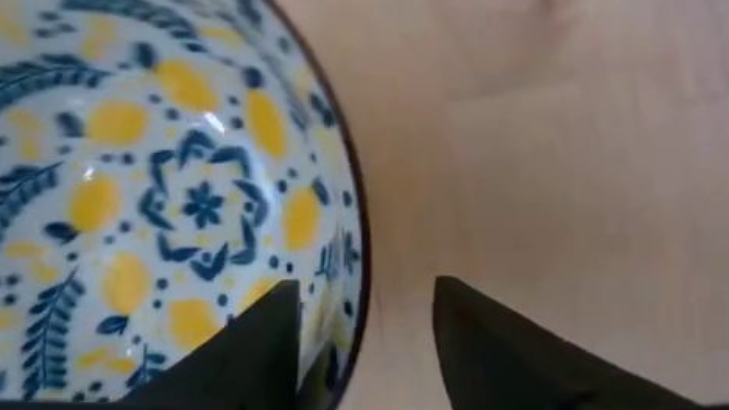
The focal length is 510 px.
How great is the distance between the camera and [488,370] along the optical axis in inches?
3.14

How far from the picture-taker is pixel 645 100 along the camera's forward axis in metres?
0.11

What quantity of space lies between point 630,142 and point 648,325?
0.134ft

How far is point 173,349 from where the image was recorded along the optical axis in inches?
5.10

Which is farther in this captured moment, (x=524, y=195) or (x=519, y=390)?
(x=524, y=195)

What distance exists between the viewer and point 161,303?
0.13 metres

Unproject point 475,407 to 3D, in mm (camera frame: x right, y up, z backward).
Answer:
(18, -34, -85)

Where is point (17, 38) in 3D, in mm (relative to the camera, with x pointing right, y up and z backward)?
(-80, 38, -107)

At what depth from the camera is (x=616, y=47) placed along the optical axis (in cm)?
11.3

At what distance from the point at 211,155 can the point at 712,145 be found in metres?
0.11

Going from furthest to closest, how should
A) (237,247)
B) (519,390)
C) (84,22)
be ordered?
(237,247) → (84,22) → (519,390)

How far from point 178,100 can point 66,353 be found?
72 mm

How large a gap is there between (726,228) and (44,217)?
0.16 meters

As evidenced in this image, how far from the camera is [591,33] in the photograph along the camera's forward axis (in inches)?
4.50

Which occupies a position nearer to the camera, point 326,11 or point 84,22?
point 84,22

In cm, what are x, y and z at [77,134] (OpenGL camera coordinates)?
(-7.7, 1.9, -12.7)

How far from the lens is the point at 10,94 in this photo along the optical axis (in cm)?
11.4

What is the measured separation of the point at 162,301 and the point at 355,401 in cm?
6.1

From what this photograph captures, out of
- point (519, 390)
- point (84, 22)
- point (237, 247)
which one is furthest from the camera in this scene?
point (237, 247)

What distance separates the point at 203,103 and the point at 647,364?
0.12m

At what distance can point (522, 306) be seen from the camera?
0.12 metres

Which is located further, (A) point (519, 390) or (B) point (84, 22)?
(B) point (84, 22)

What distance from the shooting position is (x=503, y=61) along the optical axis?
0.396 feet
